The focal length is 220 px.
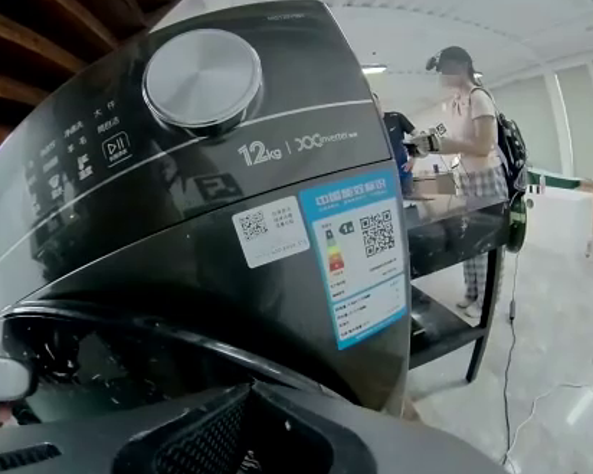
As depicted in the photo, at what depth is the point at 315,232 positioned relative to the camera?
0.437ft

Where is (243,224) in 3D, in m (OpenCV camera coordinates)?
(-0.030, -0.008, 0.124)

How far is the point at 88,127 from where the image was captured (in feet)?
0.318

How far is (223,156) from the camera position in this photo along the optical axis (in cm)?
11.7

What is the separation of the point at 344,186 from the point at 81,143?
17.1cm

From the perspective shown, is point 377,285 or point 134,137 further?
point 377,285

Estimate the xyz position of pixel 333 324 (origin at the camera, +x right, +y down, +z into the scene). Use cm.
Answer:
(2.7, 5.9, 14.2)

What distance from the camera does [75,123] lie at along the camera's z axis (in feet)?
0.309

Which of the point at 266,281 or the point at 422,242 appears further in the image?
the point at 422,242

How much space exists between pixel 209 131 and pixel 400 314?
7.07 inches

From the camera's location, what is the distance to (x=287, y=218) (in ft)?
0.422

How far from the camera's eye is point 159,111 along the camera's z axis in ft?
0.323

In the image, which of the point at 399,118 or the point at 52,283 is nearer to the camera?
the point at 52,283

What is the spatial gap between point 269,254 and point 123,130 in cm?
12.0

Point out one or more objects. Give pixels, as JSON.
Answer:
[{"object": "person", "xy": [471, 130]}]

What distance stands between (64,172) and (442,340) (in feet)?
3.515

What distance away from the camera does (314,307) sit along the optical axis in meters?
0.138

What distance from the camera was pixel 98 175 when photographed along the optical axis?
102 mm
